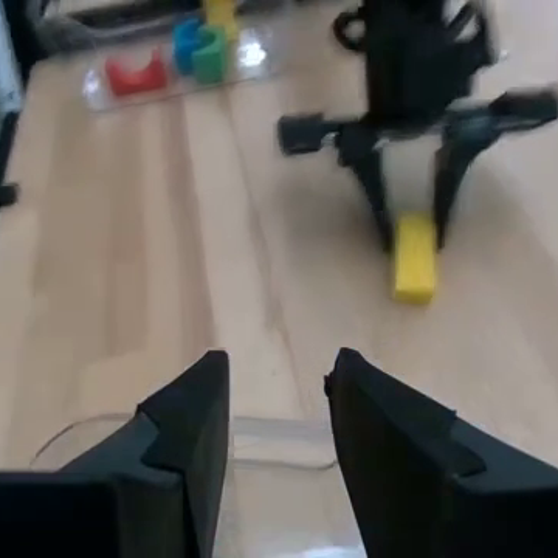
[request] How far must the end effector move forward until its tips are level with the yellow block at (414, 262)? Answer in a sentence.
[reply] To be level with the yellow block at (414, 262), the gripper must still advance 0.222 m.
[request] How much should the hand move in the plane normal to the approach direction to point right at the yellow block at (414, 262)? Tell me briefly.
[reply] The gripper should go 0.106 m right and 0.051 m down.
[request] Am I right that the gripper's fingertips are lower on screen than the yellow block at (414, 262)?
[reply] Yes.
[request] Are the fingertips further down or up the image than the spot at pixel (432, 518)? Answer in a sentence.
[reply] The fingertips are further up in the image.
